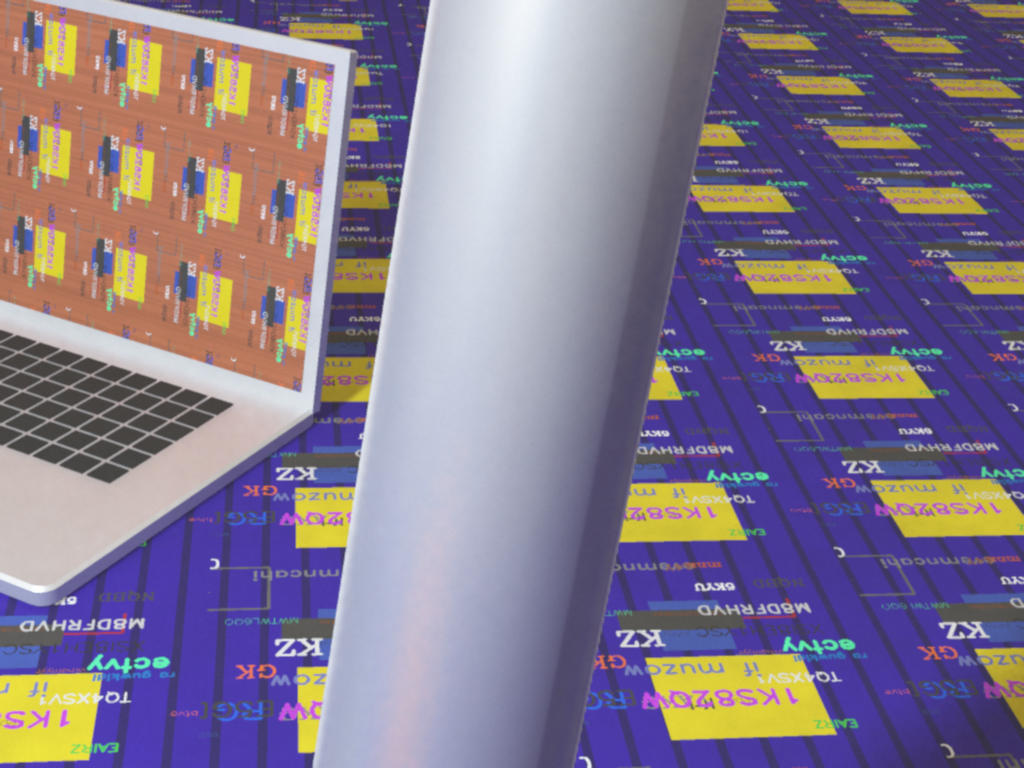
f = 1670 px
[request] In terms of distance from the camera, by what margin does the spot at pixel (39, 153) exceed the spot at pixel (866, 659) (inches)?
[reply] ~8.9 in
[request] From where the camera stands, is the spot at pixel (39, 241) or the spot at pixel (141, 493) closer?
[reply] The spot at pixel (141, 493)
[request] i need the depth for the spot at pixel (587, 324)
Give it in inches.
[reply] ~14.8 in
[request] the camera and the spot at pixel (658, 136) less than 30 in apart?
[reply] Yes
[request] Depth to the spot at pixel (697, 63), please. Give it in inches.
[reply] ~14.7 in
